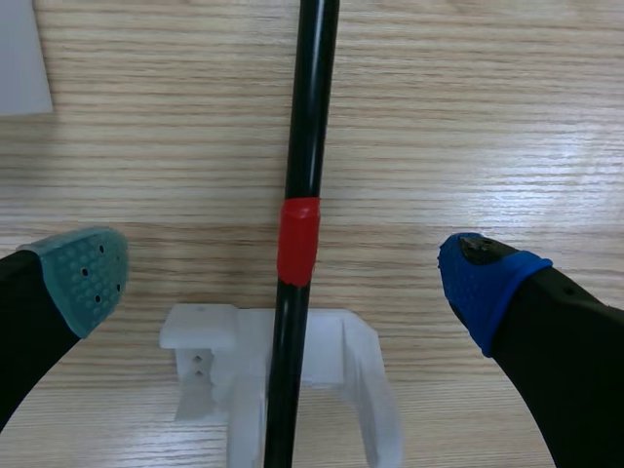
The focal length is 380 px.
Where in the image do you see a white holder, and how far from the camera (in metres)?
(331, 374), 0.159 metres

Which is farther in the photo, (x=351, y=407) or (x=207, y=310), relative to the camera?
(x=351, y=407)

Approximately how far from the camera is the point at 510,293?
85 mm

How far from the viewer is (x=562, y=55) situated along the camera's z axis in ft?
0.470

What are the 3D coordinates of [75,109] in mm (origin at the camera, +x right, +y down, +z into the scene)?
(-87, -44, 135)

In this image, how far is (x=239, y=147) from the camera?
0.145 meters

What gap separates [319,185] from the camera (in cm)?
12.7

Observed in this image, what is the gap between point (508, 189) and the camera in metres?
0.161

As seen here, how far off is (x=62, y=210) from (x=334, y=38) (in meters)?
0.121

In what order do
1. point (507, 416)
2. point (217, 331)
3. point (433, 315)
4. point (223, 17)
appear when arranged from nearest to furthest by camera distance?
point (223, 17) < point (217, 331) < point (433, 315) < point (507, 416)

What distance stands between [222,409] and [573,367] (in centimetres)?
13.1

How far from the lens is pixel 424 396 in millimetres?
199

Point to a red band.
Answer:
(297, 240)

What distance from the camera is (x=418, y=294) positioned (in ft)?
0.579

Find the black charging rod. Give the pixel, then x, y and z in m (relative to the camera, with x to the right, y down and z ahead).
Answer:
(309, 117), at (-0.003, -0.036, 0.119)

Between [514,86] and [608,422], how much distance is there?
125 mm

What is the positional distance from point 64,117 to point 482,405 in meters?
0.236

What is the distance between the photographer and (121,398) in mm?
183

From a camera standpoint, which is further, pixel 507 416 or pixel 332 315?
pixel 507 416

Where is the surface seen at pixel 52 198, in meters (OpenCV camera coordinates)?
(-0.103, -0.013, 0.145)
